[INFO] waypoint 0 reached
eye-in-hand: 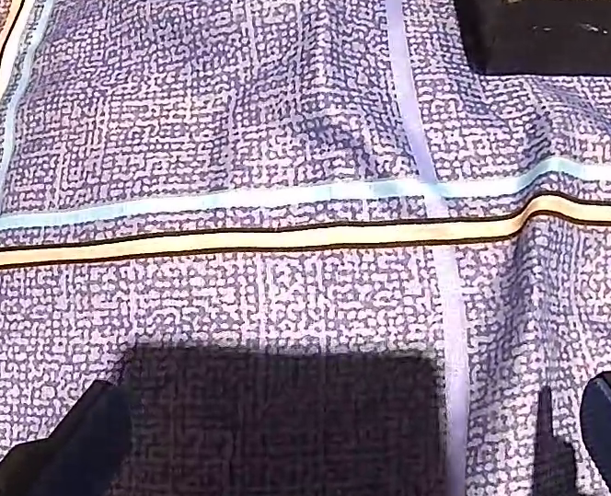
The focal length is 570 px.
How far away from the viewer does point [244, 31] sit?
About 18 cm
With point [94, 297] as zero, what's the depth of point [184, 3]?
About 3 cm
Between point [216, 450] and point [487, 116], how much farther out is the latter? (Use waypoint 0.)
About 3 cm
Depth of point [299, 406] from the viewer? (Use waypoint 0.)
About 15 cm
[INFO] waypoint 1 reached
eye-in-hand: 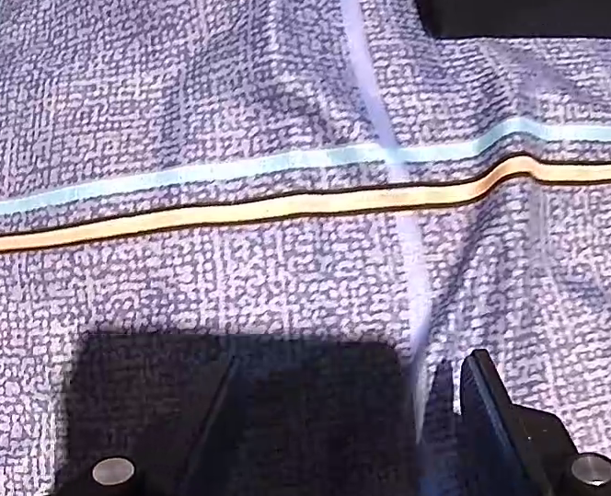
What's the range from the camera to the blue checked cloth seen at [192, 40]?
About 17 cm
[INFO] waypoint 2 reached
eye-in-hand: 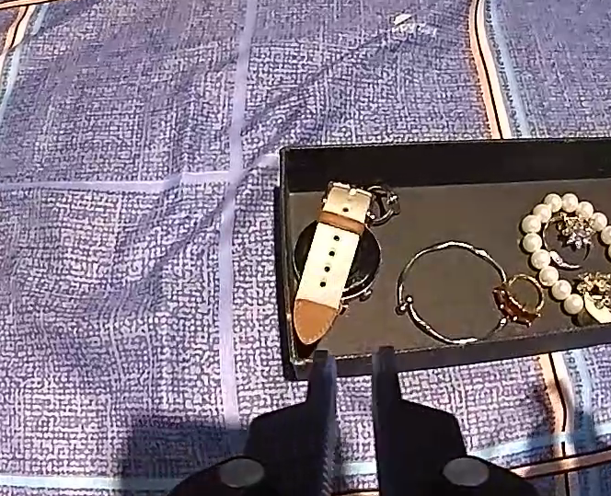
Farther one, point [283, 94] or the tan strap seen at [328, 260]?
Point [283, 94]
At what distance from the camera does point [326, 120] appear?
About 29 cm
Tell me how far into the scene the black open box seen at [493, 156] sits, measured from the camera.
About 26 cm
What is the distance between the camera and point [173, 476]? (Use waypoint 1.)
About 8 cm
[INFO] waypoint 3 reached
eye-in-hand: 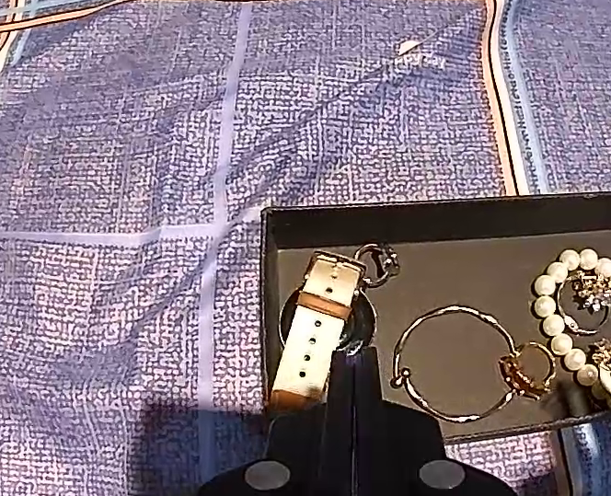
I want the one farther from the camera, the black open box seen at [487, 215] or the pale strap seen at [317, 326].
The black open box
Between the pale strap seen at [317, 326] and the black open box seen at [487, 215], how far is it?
About 9 cm
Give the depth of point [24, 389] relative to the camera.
About 23 cm
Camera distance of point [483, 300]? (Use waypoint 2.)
About 26 cm
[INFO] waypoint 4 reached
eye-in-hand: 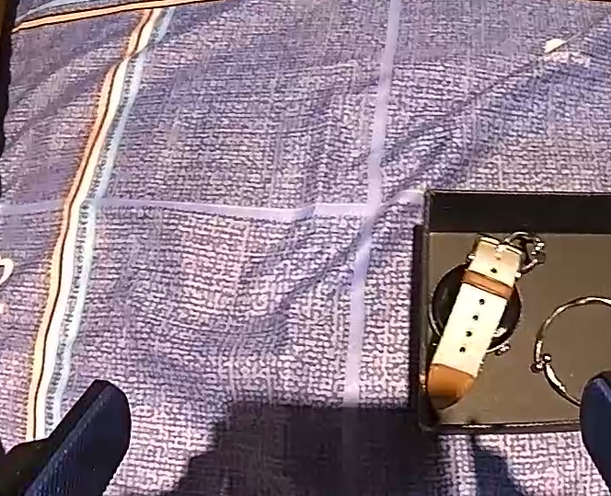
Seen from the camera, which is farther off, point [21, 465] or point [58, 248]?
Point [58, 248]
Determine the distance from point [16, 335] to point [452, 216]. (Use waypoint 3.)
About 21 cm
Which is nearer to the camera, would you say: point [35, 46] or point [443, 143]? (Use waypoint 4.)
Point [443, 143]
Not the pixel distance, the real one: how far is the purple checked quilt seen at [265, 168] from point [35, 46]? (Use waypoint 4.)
About 22 cm
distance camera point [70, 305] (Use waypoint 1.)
About 15 cm
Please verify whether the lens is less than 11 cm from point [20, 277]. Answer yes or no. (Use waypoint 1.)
No
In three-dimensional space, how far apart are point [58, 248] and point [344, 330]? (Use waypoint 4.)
About 16 cm
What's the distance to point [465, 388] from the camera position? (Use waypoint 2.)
About 24 cm
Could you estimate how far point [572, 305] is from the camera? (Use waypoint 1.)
About 15 cm
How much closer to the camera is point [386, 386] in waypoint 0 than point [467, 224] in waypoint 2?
13 cm
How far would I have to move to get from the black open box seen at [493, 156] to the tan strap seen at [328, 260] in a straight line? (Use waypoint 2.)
About 11 cm
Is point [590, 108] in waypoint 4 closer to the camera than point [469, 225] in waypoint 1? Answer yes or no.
No
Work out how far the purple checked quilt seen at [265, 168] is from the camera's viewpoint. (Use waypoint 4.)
About 28 cm
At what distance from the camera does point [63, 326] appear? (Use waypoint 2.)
About 25 cm
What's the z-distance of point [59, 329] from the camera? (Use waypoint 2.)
About 25 cm
